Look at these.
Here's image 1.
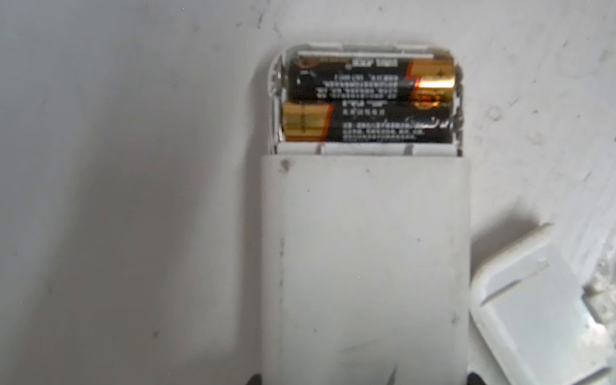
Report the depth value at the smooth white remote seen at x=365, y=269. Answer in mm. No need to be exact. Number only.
81
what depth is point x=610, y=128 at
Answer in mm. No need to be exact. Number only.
78
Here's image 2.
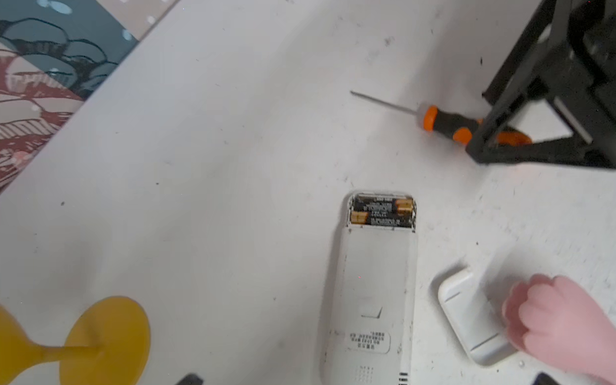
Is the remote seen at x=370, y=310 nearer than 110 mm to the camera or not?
no
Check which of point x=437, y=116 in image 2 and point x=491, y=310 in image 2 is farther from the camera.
point x=437, y=116 in image 2
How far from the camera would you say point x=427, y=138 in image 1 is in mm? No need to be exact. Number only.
81
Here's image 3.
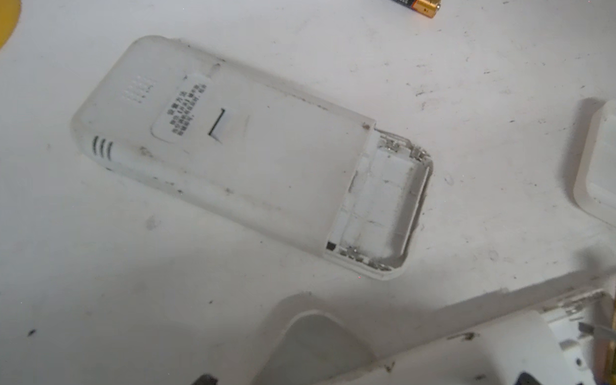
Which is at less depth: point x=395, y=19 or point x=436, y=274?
point x=436, y=274
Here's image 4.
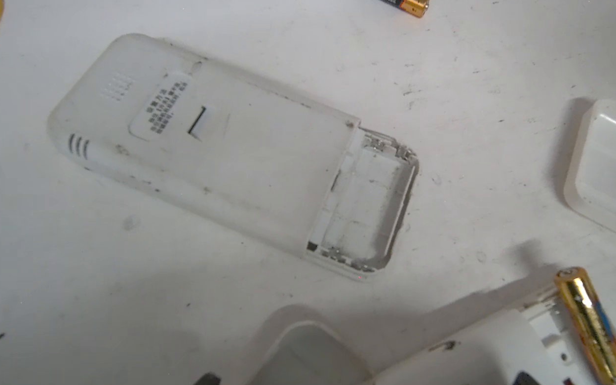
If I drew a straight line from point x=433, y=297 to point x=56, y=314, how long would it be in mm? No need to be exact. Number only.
128
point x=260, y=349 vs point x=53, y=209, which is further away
point x=53, y=209
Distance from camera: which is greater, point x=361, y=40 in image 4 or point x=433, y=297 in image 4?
point x=361, y=40 in image 4
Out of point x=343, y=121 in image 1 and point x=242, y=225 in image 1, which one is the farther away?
point x=242, y=225 in image 1
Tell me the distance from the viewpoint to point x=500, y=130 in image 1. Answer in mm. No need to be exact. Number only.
87
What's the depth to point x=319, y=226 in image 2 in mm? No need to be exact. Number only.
261
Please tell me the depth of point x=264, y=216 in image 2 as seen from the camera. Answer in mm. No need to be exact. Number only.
279
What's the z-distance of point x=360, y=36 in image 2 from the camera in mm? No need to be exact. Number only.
313
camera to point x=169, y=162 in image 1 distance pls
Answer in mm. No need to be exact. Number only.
117
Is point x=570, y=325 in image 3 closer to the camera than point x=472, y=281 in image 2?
yes
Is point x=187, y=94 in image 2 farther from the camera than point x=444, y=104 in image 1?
yes
